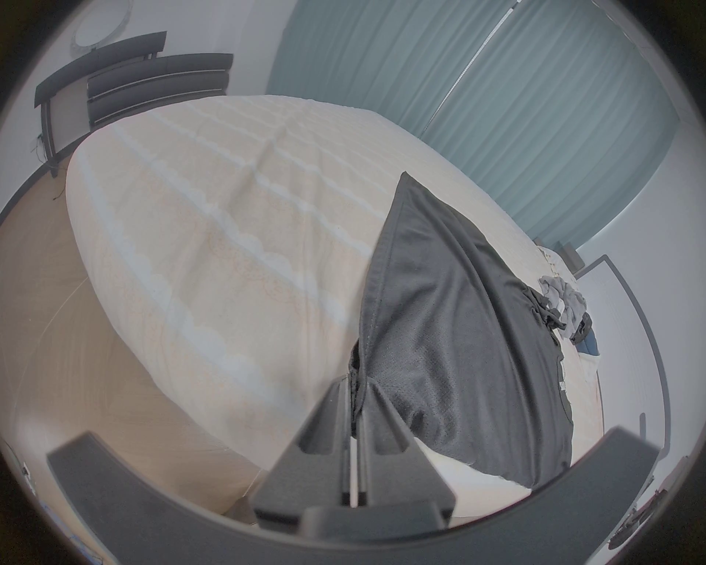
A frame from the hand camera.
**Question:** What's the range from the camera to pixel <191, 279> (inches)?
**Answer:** Its depth is about 4.2 in.

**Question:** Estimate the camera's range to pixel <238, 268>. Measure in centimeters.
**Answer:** 12.5 cm from the camera.

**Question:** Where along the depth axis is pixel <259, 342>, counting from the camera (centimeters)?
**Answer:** Roughly 10.8 cm from the viewpoint.

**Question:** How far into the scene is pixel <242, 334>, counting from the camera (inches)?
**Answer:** 4.2 in, roughly.

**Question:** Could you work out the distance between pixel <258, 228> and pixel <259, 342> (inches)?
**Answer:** approx 3.8 in

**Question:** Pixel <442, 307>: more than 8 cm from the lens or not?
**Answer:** yes

